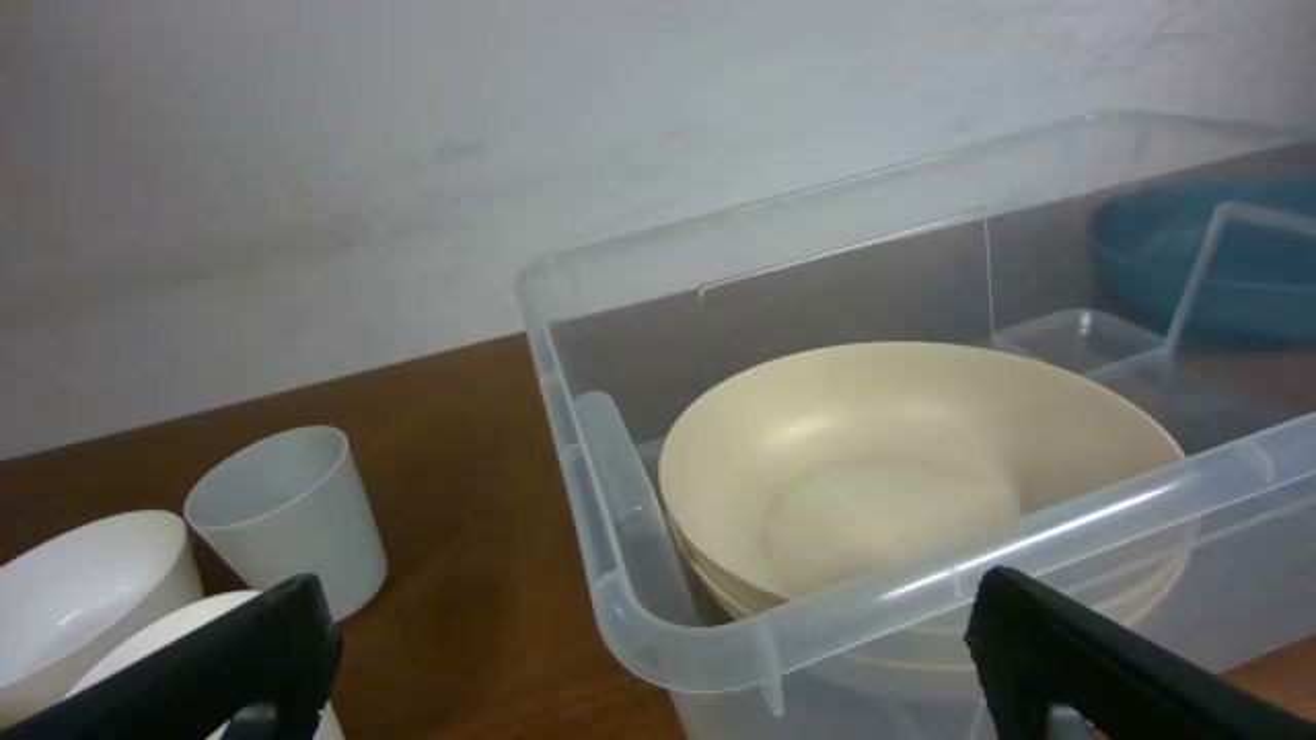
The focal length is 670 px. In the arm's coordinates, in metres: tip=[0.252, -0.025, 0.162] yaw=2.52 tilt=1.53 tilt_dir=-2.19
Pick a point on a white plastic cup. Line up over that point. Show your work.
White plastic cup: pixel (272, 527)
Spot straight below the gripper: below the image
Error right in the image ~ -0.191 m
Error up in the image ~ 0.157 m
Image right, in the arm's axes = (cos(yaw), sin(yaw)) = (cos(2.52), sin(2.52)) = (-0.813, 0.582)
Image up, in the arm's axes = (-sin(yaw), cos(yaw)) = (-0.582, -0.813)
Move = error right * image right + error up * image up = -0.191 * (-0.813, 0.582) + 0.157 * (-0.582, -0.813) = (0.064, -0.239) m
New position = tip + move = (0.252, -0.025) + (0.064, -0.239) = (0.316, -0.264) m
Distance to move = sqrt(0.064**2 + (-0.239)**2) = 0.247 m
Lined up already (within 0.02 m)? 0.247 >= 0.02, so no
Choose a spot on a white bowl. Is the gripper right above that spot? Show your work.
White bowl: pixel (93, 584)
Spot straight below the gripper: below the image
Error right in the image ~ -0.348 m
Error up in the image ~ 0.199 m
Image right, in the arm's axes = (cos(yaw), sin(yaw)) = (cos(2.52), sin(2.52)) = (-0.813, 0.582)
Image up, in the arm's axes = (-sin(yaw), cos(yaw)) = (-0.582, -0.813)
Move = error right * image right + error up * image up = -0.348 * (-0.813, 0.582) + 0.199 * (-0.582, -0.813) = (0.167, -0.364) m
New position = tip + move = (0.252, -0.025) + (0.167, -0.364) = (0.419, -0.389) m
Distance to move = sqrt(0.167**2 + (-0.364)**2) = 0.400 m
Lined up (within 0.02 m)? 0.400 >= 0.02, so no
